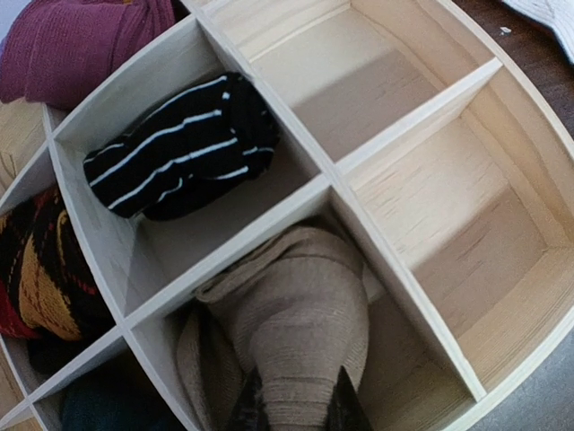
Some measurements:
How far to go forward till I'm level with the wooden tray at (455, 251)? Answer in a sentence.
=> That'd be 4.4 cm.
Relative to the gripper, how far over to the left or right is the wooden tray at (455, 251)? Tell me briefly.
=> Close to 7.0 cm to the right.
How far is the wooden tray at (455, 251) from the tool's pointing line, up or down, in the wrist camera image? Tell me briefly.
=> About 2.4 cm up.
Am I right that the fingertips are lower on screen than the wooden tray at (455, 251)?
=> Yes.
